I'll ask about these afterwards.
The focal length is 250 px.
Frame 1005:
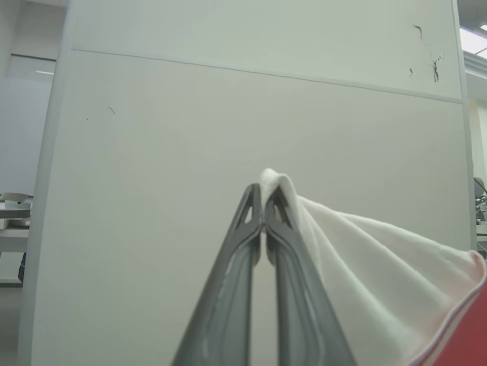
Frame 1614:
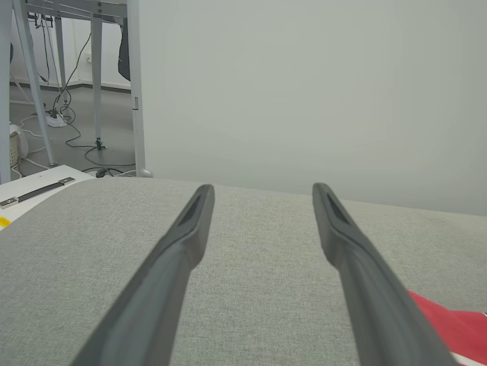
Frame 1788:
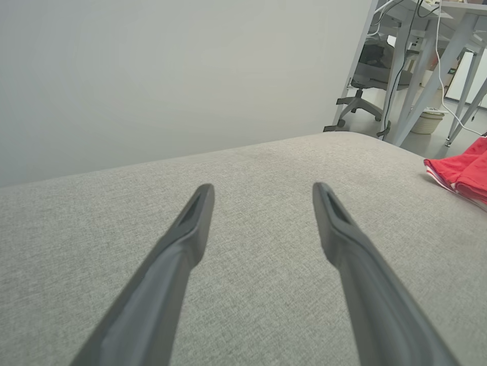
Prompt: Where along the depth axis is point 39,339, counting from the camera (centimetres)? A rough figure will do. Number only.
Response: 12

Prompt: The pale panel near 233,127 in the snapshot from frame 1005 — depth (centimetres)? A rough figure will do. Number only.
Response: 59

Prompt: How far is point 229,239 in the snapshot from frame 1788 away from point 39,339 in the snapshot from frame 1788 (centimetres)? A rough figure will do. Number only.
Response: 12

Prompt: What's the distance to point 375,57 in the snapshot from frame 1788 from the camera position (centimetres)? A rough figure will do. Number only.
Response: 136

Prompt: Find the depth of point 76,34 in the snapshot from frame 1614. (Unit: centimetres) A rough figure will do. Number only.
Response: 204

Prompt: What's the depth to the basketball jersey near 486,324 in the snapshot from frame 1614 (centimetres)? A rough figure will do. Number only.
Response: 24

